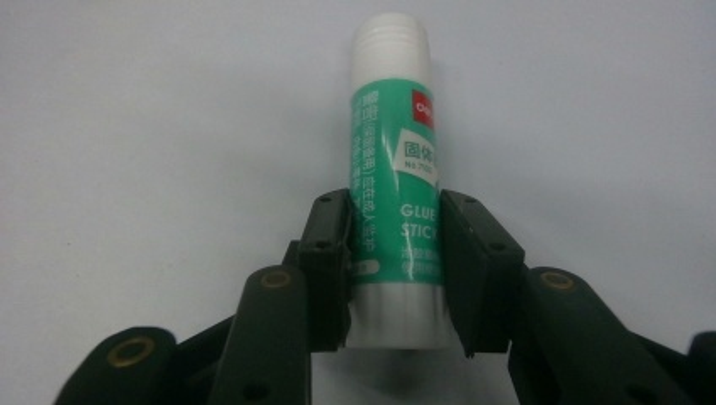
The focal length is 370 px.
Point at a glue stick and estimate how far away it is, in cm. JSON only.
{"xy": [399, 309], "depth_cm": 7.4}
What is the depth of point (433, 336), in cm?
7.5
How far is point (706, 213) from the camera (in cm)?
11.7
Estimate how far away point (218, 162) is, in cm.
12.1
